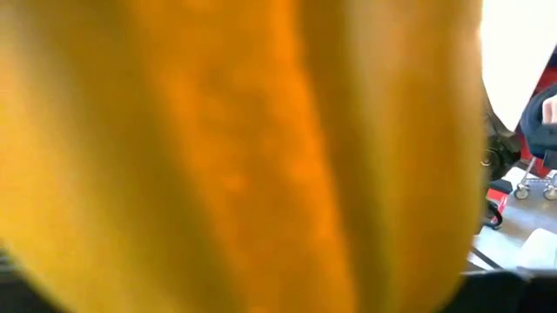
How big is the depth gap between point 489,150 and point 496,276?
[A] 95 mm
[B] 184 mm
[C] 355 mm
C
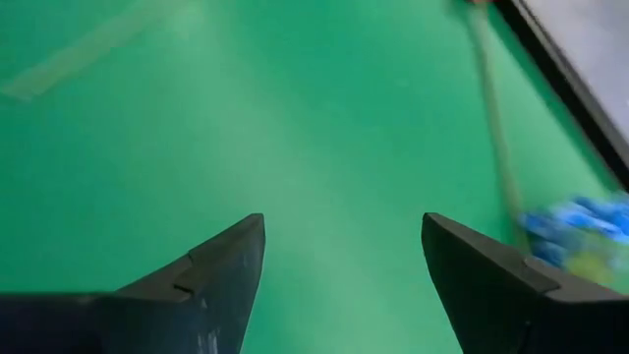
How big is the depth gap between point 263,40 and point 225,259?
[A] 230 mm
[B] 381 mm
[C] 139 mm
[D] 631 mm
A
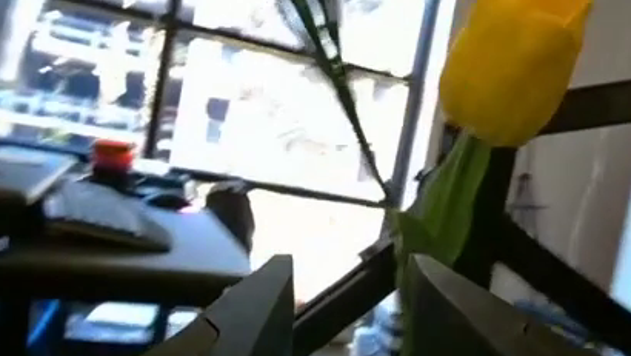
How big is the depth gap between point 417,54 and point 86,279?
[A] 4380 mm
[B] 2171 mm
B
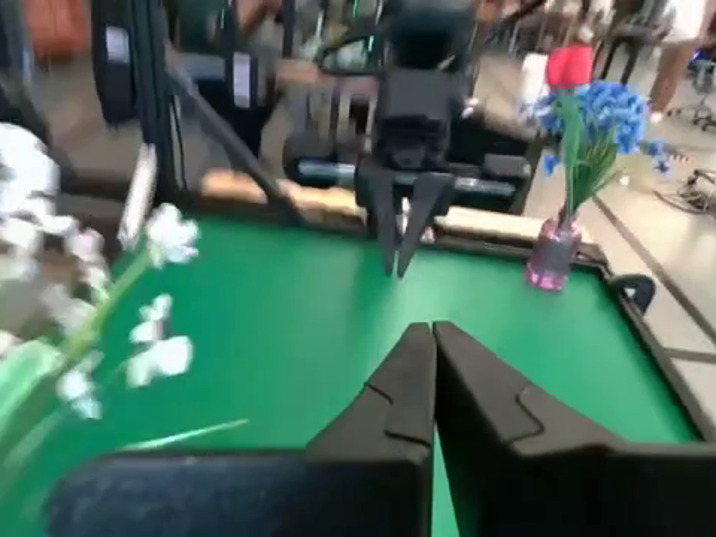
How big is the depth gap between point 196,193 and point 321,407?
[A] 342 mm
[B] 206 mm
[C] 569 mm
A
